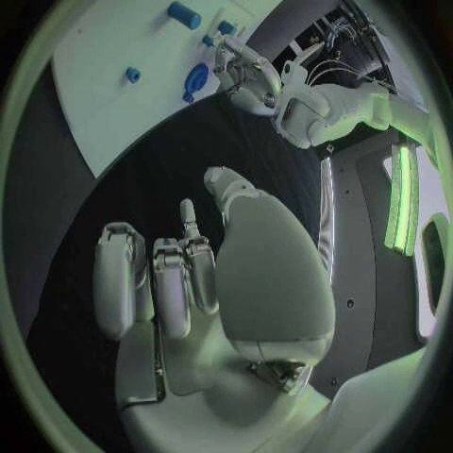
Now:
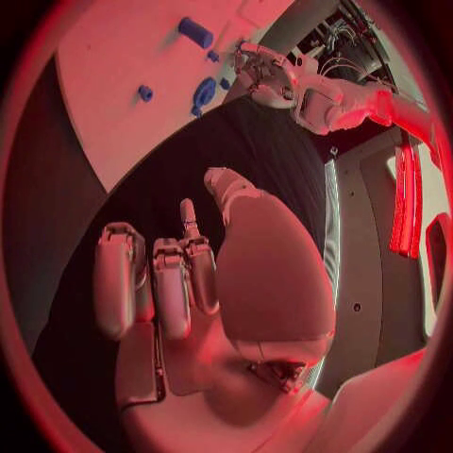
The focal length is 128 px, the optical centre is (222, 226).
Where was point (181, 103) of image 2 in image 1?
[172, 88]
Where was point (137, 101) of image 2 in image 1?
[125, 83]
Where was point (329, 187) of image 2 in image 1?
[325, 184]
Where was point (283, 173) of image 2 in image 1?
[278, 167]
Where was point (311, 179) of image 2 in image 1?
[307, 175]
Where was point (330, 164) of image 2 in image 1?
[326, 162]
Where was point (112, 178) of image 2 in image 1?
[101, 162]
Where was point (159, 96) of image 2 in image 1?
[148, 79]
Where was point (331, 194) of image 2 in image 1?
[326, 191]
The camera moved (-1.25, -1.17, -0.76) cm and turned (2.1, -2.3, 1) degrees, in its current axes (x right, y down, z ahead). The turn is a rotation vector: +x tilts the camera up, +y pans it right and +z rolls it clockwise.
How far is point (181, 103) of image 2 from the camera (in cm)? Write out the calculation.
Match in image 1: (172, 88)
Lens distortion: too large to triangulate
Depth ~ 19.4 cm
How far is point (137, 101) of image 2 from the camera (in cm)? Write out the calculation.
Match in image 1: (125, 83)
Lens distortion: too large to triangulate
Depth ~ 10.6 cm
